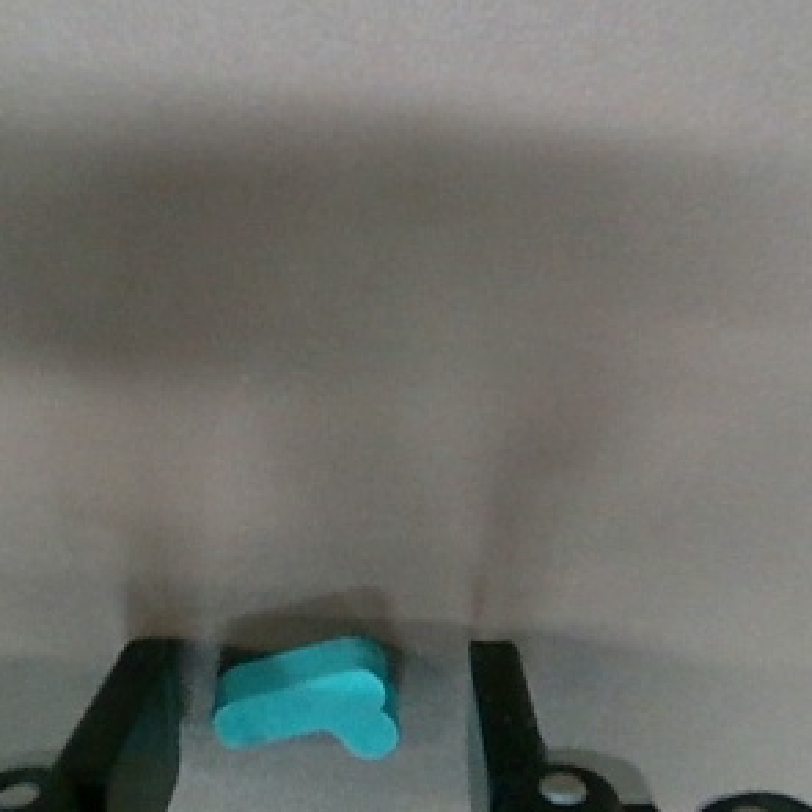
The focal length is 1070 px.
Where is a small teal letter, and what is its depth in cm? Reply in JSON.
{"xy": [309, 700], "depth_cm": 14.7}
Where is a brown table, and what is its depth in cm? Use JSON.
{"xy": [378, 37], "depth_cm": 12.9}
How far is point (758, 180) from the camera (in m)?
0.138
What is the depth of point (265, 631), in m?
0.152
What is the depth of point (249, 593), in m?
0.150
